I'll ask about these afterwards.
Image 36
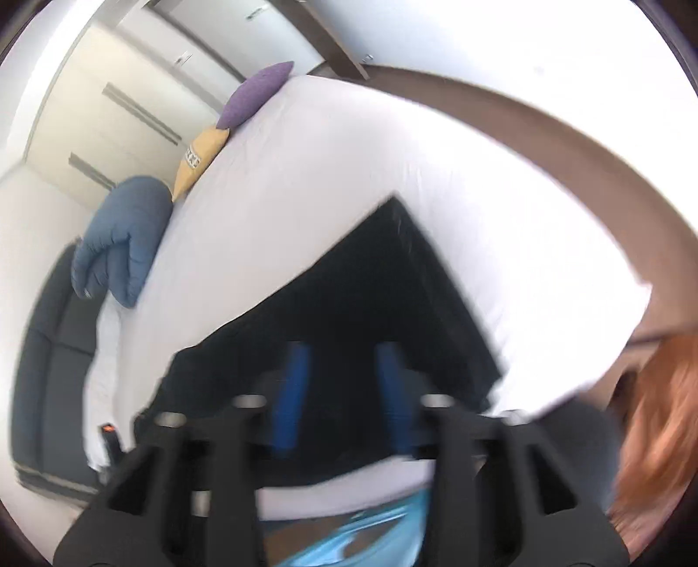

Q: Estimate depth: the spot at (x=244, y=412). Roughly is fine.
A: ~8 cm.
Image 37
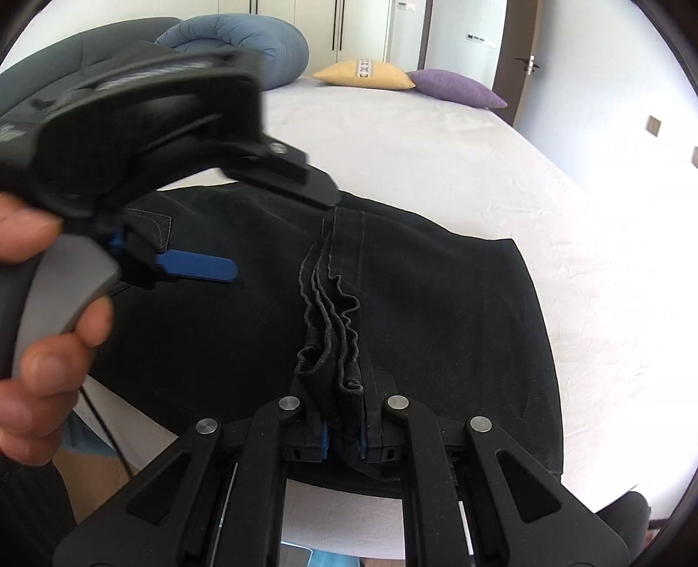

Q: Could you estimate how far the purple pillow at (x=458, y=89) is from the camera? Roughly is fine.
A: ~65 cm.
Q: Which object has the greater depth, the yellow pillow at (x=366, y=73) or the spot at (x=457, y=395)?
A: The yellow pillow at (x=366, y=73).
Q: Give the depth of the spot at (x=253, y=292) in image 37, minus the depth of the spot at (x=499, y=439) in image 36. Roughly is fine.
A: 11 cm.
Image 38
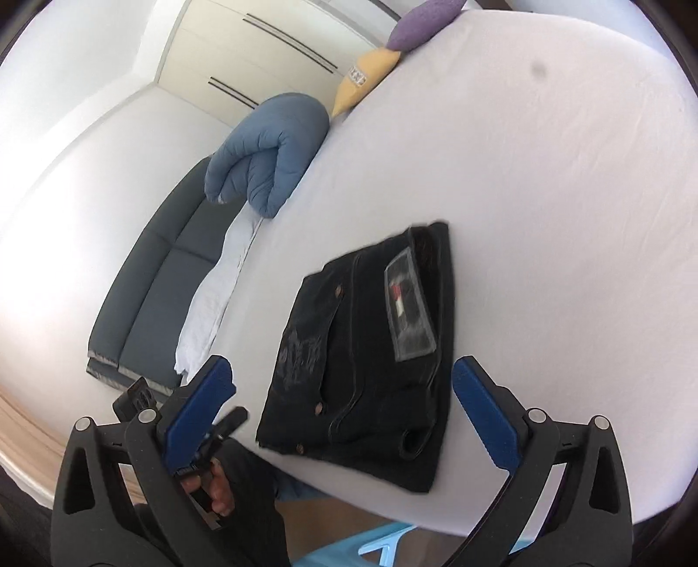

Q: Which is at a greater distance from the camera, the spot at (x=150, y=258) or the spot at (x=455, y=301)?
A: The spot at (x=150, y=258).
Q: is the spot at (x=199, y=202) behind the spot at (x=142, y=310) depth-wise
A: Yep.
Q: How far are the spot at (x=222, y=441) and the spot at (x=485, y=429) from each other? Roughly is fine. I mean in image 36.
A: ~8 cm.
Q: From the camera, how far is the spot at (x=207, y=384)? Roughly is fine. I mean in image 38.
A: ~8 cm.
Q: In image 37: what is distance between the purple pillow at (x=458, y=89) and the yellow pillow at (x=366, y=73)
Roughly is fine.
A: ~31 cm.
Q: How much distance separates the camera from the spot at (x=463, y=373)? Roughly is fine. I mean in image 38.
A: ~10 cm.
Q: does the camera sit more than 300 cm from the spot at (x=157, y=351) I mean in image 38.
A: Nope.
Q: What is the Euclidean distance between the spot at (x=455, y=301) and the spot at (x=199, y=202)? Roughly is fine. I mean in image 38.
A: ~214 cm.
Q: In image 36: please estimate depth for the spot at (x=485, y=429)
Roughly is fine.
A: ~7 cm.
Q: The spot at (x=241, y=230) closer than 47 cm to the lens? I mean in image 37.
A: Yep.
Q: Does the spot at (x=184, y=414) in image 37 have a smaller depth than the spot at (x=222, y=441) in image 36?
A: Nope.
